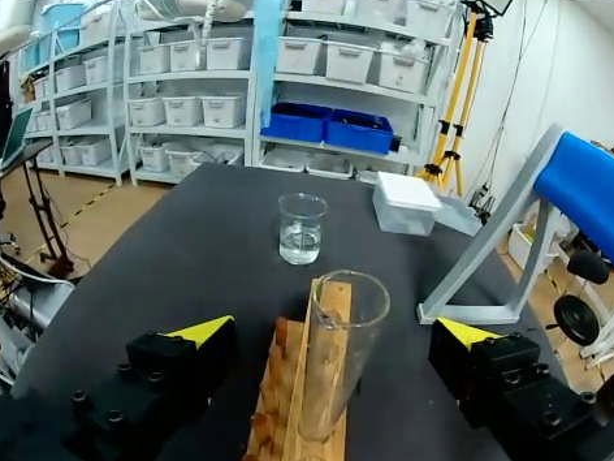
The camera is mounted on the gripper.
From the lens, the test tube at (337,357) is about 0.07 m away.
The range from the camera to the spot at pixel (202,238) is 0.42 m.
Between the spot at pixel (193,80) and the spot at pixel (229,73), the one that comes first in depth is the spot at pixel (229,73).
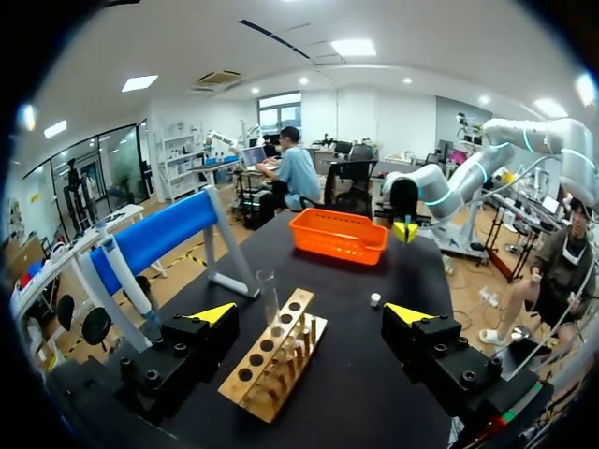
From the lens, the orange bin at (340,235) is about 0.55 m away.
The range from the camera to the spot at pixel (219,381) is 0.26 m.
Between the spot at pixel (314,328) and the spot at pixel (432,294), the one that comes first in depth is the spot at pixel (314,328).
